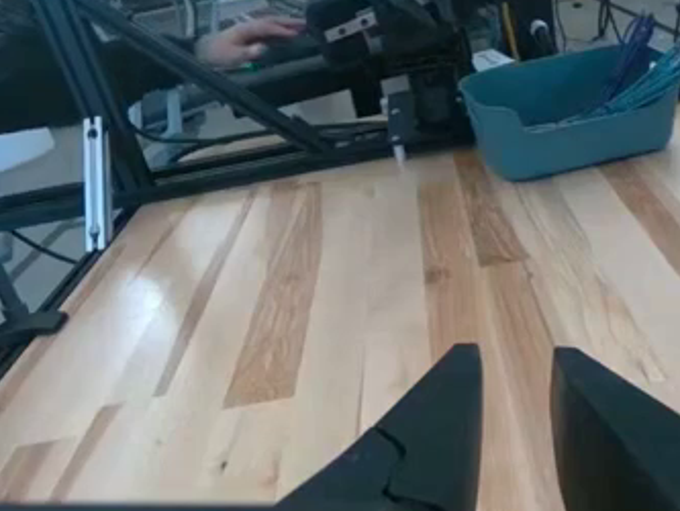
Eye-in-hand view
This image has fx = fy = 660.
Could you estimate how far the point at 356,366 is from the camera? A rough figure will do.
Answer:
approx. 42 centimeters
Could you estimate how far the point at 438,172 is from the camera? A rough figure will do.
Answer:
approx. 68 centimeters
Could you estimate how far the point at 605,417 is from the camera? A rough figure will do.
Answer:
approx. 7 centimeters
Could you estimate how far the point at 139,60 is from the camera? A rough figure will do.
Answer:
approx. 75 centimeters
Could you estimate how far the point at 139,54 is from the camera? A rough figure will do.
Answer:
approx. 75 centimeters
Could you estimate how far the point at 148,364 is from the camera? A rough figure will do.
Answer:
approx. 49 centimeters
